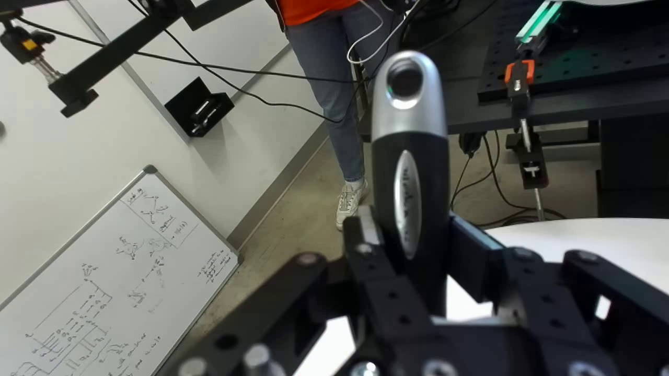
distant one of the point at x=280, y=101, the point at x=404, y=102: the point at x=280, y=101
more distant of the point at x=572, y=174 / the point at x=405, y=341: the point at x=572, y=174
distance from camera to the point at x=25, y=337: 127 cm
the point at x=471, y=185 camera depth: 157 cm
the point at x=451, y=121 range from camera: 45 cm
